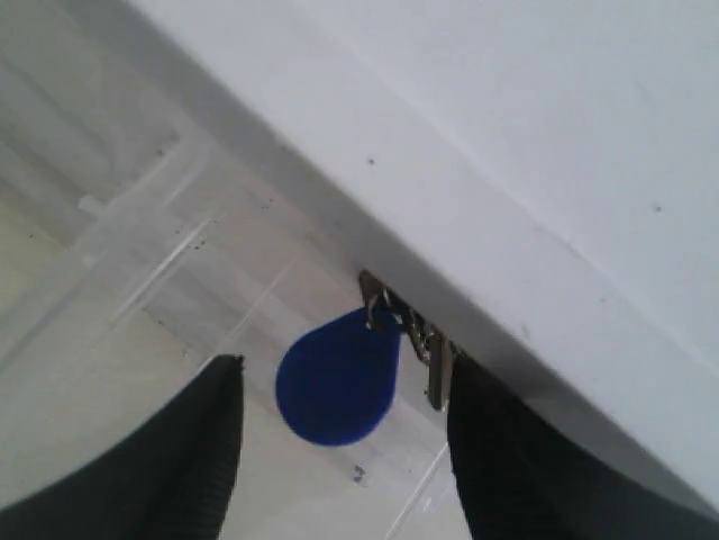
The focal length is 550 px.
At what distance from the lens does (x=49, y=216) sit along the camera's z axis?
0.923 feet

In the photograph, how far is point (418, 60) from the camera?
94mm

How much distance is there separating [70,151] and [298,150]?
24.6 cm

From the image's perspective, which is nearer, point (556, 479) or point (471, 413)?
point (556, 479)

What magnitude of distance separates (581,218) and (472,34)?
39mm

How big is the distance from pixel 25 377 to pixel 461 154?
25.2 cm

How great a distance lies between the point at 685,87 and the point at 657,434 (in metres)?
0.075

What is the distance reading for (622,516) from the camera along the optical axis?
6.5 cm

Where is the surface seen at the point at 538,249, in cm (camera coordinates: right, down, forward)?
(3.1, 0.0, 9.5)

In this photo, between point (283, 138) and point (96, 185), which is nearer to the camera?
point (283, 138)

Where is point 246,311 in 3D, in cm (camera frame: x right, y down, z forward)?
(-6.0, 3.4, 29.9)

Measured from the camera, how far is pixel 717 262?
11.0 cm

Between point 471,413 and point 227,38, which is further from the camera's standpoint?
point 471,413

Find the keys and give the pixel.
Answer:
[337, 388]

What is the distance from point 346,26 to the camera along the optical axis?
9.1 centimetres

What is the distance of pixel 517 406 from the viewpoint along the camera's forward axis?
9.5cm

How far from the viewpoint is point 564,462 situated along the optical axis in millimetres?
79

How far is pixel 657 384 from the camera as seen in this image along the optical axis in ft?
0.317
